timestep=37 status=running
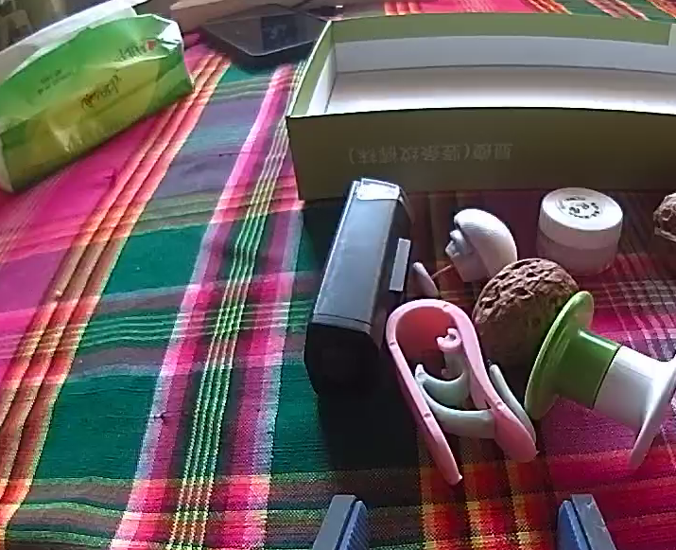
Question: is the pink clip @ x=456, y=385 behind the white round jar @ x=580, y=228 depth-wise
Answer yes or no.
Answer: No.

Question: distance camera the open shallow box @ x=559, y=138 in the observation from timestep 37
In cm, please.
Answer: 19.7 cm.

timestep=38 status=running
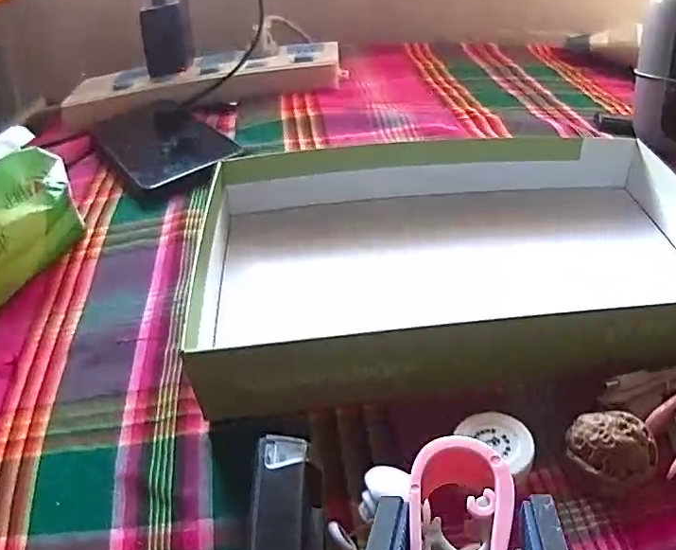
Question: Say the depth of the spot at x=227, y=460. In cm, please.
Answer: 19.8 cm.

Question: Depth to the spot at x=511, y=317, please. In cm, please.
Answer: 18.9 cm.

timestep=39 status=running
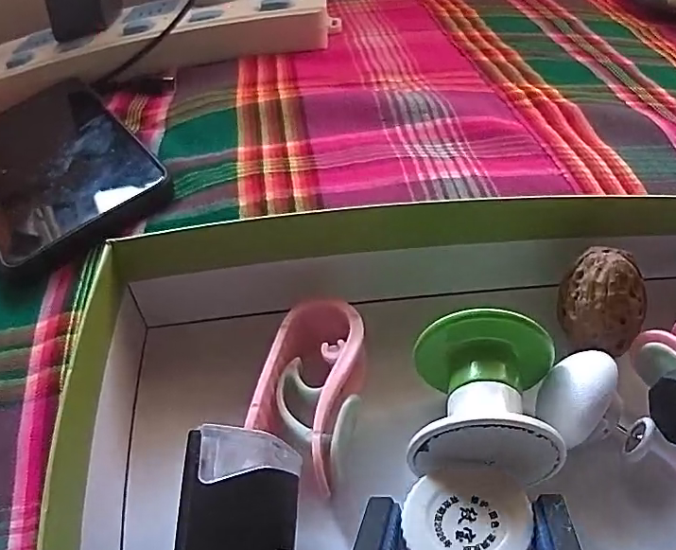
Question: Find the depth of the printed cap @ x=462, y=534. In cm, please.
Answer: 10.3 cm.

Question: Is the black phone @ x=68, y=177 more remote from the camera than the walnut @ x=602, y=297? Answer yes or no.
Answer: Yes.

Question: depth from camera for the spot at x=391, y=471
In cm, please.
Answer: 13.3 cm.

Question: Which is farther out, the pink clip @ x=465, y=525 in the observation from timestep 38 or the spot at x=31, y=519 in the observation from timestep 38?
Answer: The spot at x=31, y=519 in the observation from timestep 38.

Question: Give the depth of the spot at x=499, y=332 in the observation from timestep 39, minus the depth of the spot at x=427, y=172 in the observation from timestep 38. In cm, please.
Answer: -18.9 cm.

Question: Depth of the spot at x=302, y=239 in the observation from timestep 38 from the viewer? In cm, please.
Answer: 30.0 cm.

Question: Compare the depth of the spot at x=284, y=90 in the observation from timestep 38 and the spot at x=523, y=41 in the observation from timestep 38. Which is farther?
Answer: The spot at x=523, y=41 in the observation from timestep 38.

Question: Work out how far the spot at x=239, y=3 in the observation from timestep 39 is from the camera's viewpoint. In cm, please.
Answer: 32.3 cm.

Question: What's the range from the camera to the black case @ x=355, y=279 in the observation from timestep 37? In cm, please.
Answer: 15.0 cm.

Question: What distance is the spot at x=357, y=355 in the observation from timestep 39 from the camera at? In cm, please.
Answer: 13.7 cm.

